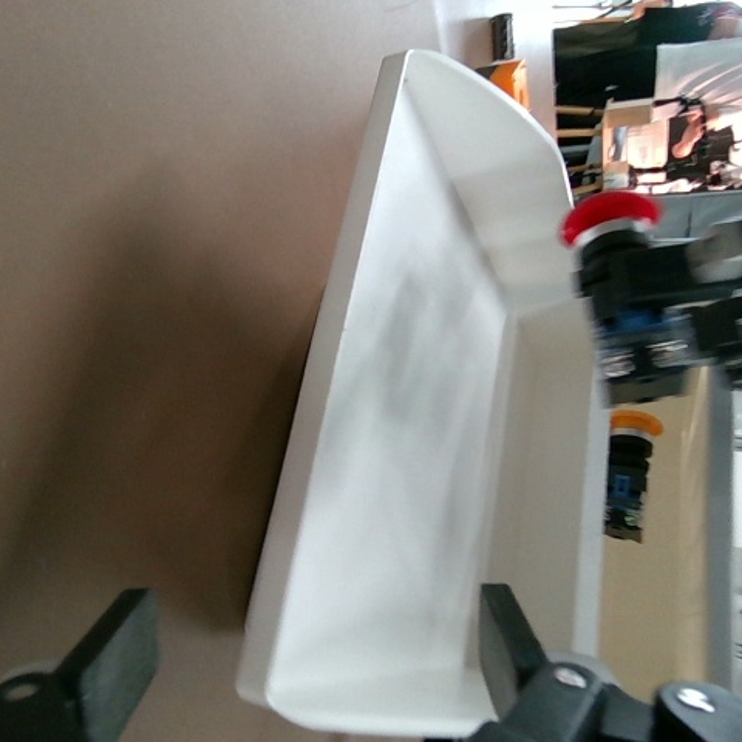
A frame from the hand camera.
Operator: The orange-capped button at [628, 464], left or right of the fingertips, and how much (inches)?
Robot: I'd say 7.1 in to the right.
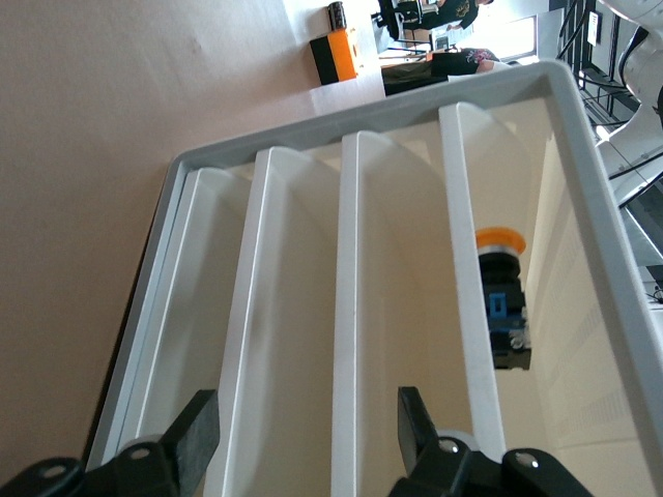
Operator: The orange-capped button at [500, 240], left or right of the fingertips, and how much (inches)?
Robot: I'd say 4.3 in to the right.
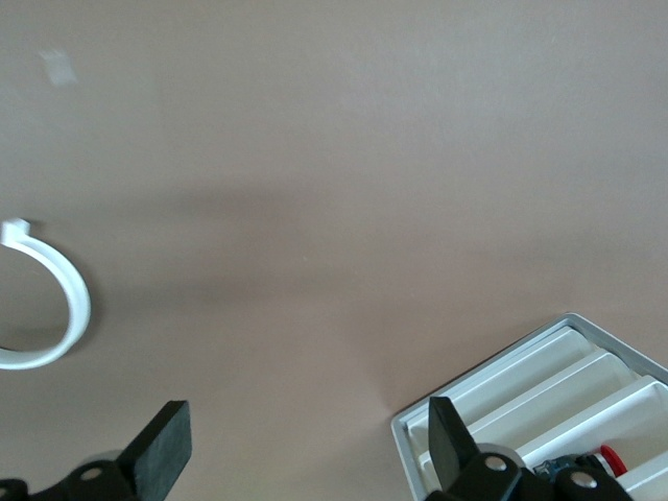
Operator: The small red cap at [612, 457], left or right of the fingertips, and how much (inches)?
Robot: I'd say 10.7 in to the right.
